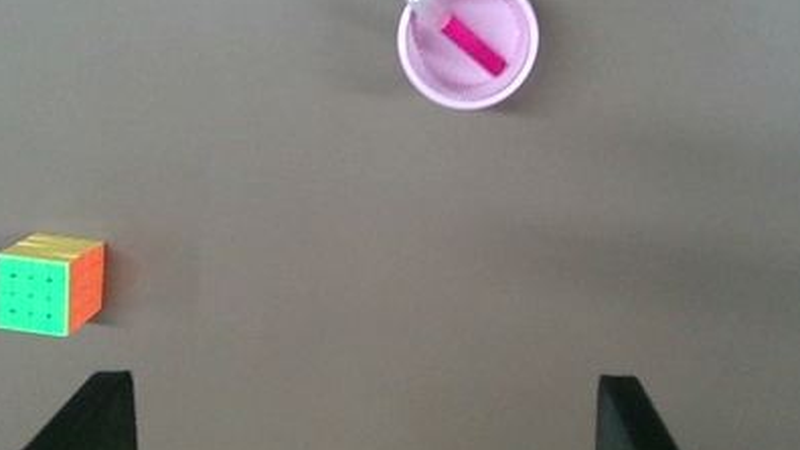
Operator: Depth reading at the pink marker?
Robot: ~49.1 centimeters.
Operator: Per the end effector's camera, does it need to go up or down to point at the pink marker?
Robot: Up.
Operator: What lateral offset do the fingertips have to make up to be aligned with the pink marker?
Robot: Right: 1.6 centimeters.
